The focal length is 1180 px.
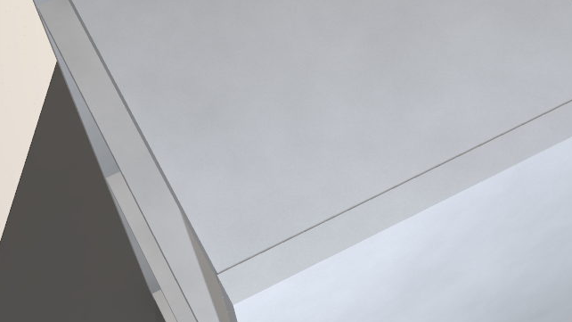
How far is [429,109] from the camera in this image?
0.48 m

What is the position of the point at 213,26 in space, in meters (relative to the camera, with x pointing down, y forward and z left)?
(-0.058, 0.508, 0.031)

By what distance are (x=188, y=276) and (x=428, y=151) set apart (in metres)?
0.28

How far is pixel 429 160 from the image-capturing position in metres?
0.47

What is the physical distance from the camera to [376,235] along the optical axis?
0.45m

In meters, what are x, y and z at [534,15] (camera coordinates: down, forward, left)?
(-0.062, 0.499, -0.105)

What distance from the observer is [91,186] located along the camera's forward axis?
1.33 meters

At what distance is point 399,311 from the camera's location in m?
0.52

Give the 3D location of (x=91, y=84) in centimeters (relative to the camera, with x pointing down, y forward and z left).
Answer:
(-5.1, 79.2, 13.0)

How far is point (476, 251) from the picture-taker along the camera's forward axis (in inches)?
20.14

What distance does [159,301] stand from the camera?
123.2 centimetres

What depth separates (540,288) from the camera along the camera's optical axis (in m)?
0.59

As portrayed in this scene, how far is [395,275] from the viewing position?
0.49 m
